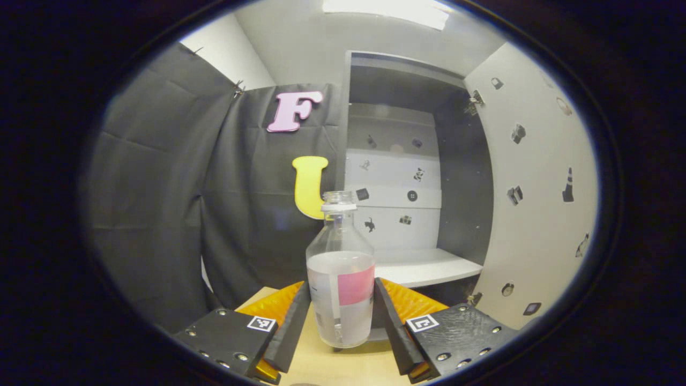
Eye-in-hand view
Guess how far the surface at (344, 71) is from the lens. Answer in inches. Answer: 12.3 inches
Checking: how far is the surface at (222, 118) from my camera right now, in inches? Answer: 32.4 inches
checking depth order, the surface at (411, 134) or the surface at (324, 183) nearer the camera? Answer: the surface at (411, 134)
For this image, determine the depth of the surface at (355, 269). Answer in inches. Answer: 4.3 inches
